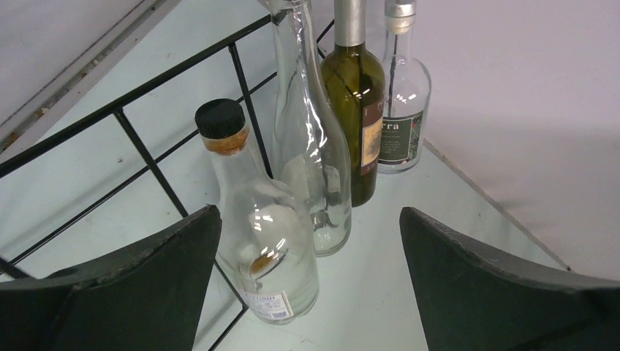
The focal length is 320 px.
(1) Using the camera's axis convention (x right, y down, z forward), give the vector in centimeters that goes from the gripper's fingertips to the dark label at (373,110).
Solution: 6.5, -8.6, 17.4
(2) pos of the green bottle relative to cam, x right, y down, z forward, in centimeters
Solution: 3.8, -10.1, 30.3
